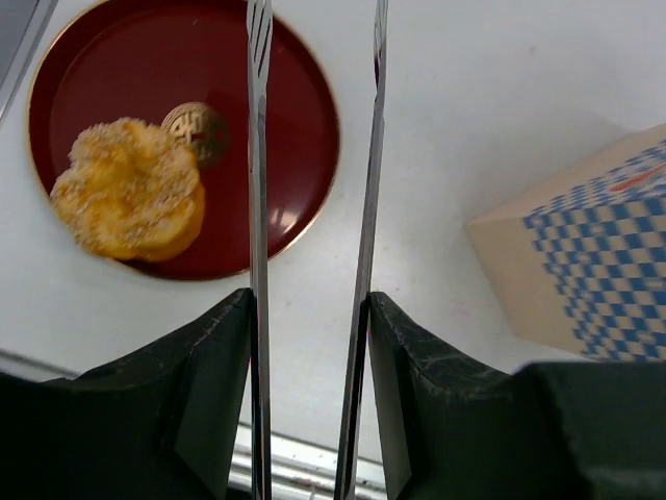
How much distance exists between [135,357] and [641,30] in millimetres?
709

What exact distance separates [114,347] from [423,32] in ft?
1.592

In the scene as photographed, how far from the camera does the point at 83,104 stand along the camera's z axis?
0.404 metres

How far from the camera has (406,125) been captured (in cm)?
46.8

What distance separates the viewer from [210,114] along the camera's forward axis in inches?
16.83

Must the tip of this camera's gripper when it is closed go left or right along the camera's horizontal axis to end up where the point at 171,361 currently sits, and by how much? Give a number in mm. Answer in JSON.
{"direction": "left", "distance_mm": 26}

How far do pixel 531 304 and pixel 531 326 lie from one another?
3.4cm

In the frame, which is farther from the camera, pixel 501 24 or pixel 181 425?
pixel 501 24

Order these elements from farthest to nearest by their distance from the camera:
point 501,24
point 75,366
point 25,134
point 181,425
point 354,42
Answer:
point 501,24 > point 354,42 > point 75,366 > point 25,134 > point 181,425

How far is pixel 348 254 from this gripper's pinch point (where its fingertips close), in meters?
0.305

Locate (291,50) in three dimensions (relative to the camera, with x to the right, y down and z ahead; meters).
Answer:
(-0.036, -0.218, 0.436)

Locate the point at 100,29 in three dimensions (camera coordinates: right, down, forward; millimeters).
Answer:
(-226, -225, 406)

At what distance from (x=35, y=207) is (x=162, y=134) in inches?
6.50

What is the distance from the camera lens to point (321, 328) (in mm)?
445

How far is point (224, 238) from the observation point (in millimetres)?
425

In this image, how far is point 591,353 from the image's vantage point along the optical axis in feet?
1.233

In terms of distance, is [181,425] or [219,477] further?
[219,477]

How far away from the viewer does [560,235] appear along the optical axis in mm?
345

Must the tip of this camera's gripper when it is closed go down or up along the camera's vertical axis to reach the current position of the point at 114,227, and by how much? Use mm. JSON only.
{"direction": "up", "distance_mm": 38}

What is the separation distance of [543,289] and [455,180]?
15.6cm

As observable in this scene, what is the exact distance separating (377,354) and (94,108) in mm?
417

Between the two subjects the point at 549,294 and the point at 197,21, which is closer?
the point at 549,294

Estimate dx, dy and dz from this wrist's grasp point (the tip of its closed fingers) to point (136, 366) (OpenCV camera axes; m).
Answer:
(-0.032, 0.005, -0.070)

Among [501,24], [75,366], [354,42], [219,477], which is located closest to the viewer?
[219,477]

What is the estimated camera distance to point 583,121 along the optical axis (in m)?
0.511

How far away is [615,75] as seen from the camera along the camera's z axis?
1.711ft

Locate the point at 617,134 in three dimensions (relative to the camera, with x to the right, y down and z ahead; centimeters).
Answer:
(37.6, -15.3, 52.0)
